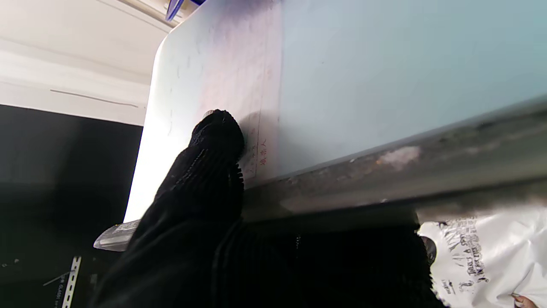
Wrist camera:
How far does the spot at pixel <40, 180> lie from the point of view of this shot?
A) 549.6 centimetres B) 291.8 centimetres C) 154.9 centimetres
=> C
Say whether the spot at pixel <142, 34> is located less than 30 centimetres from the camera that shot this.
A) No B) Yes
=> A
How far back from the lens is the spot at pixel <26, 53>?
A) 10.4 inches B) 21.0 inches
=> B
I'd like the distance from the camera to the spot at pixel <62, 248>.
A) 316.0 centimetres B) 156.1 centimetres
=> B
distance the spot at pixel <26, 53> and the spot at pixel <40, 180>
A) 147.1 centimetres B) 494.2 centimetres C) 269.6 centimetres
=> A
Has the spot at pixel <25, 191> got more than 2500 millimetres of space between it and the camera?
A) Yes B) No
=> B
